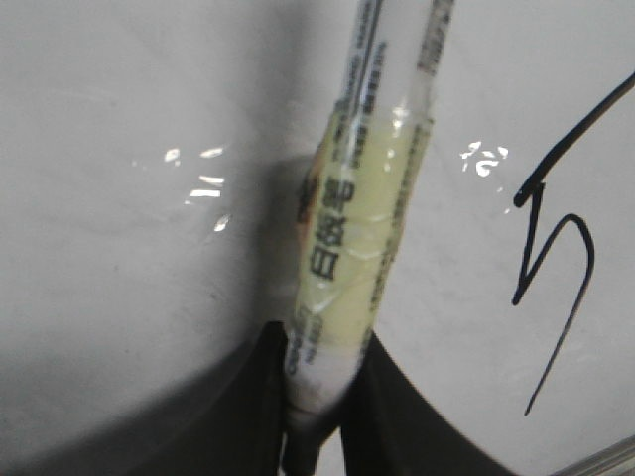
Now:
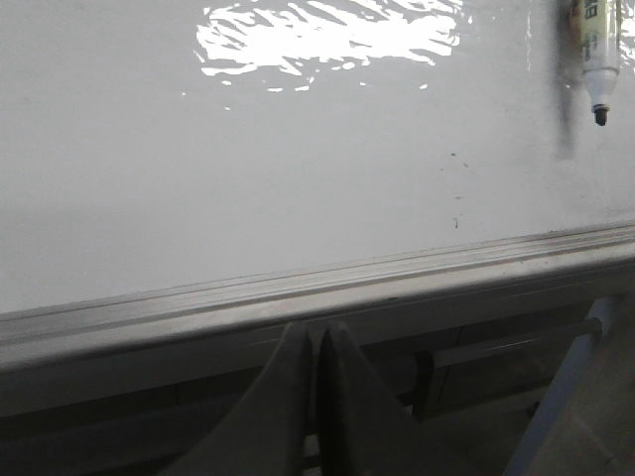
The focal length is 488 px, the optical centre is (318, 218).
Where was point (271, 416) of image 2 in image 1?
on the gripper
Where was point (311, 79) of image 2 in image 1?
out of view
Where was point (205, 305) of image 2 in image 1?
out of view
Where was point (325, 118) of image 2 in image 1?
out of view
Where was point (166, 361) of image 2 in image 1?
out of view
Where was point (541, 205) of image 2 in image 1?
out of view
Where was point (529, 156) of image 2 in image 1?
out of view
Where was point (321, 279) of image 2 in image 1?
out of view
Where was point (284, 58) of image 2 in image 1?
out of view
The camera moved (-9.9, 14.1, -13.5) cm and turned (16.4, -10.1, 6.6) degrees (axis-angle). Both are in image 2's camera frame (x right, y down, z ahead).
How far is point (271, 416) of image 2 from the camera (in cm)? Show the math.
Same point in image 1: it moves with the camera, so can't triangulate
Depth: about 7.4 cm
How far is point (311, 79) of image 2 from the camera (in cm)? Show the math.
Same point in image 1: out of view, so can't triangulate
Depth: about 21.0 cm
